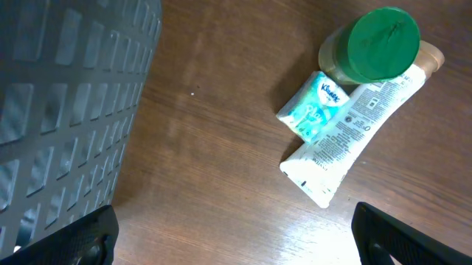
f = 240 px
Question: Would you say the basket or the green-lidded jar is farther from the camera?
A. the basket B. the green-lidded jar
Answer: B. the green-lidded jar

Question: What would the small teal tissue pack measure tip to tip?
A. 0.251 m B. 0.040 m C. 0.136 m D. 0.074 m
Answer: D. 0.074 m

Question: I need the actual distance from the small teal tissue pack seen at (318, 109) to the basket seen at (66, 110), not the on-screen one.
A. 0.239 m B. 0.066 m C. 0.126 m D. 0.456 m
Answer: A. 0.239 m

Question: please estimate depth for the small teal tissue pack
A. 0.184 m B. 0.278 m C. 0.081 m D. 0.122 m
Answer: B. 0.278 m

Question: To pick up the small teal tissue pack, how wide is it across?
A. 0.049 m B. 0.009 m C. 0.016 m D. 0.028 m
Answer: A. 0.049 m

